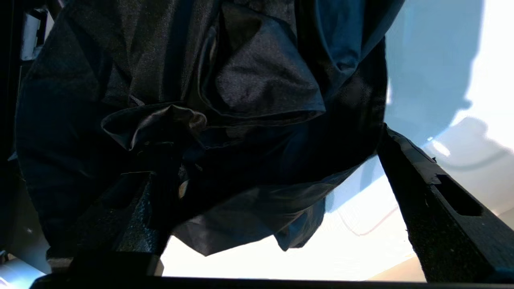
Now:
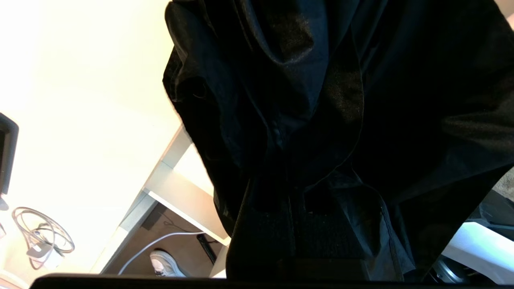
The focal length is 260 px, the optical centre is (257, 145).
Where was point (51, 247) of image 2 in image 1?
out of view
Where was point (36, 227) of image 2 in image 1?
out of view
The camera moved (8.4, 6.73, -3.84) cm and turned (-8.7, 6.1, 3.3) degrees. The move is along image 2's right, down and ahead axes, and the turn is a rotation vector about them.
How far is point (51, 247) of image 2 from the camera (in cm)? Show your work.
In image 1: out of view, so can't triangulate
Depth ≈ 50.7 cm
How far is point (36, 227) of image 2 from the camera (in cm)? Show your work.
In image 1: out of view, so can't triangulate
Depth ≈ 48.3 cm
